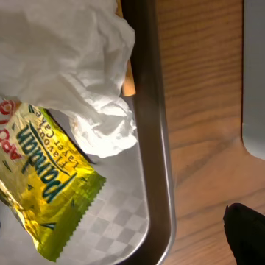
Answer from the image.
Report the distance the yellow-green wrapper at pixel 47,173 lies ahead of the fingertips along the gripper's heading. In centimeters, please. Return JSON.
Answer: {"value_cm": 2.9}
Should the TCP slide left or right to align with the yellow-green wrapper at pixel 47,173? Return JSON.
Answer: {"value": "left"}
